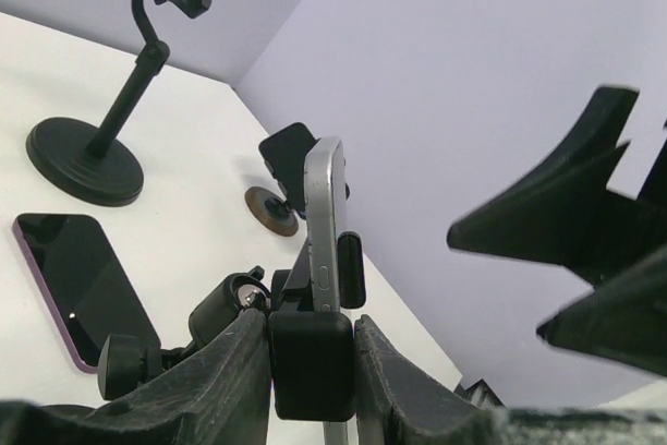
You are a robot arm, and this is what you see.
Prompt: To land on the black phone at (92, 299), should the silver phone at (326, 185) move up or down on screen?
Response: down

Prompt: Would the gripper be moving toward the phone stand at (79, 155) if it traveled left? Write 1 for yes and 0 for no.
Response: 1

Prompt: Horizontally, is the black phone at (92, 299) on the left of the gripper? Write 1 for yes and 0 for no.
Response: 1

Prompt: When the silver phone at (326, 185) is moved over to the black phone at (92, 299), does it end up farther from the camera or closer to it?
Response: farther

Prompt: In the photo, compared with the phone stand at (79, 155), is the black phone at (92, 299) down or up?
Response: down

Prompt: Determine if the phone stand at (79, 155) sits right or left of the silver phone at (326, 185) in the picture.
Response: left

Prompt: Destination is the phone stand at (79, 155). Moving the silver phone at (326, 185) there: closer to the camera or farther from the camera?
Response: farther

